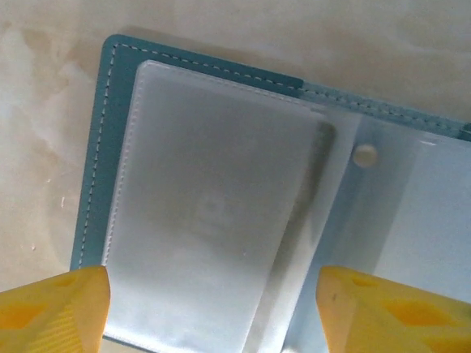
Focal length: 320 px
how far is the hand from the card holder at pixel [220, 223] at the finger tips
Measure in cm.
1.7 centimeters.
